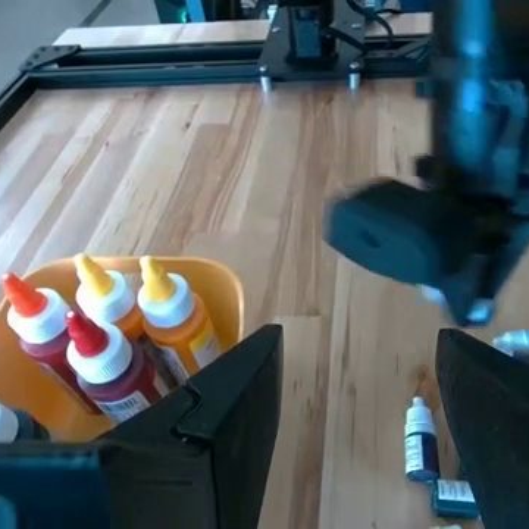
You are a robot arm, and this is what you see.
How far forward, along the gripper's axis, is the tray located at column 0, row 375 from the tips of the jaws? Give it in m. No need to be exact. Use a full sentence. Moving straight along its axis, the tool tip reaches the level of the tray located at column 0, row 375 after 0.13 meters.
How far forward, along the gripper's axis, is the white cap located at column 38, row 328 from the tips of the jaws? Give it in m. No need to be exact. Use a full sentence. Moving straight along its axis, the tool tip reaches the level of the white cap located at column 38, row 328 after 0.12 meters.
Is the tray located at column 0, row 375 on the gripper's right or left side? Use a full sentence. Measured against the claw, the tray located at column 0, row 375 lies left.
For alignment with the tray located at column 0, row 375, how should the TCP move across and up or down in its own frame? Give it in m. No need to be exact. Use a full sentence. To line the gripper up with the tray located at column 0, row 375 in its own frame, it should move 0.20 meters to the left and 0.09 meters down.
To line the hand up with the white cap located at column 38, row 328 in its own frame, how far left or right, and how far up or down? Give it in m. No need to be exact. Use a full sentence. In the gripper's own frame, pointing the fingers straight at the white cap located at column 38, row 328 calls for a shift of 0.16 meters to the left and 0.06 meters down.
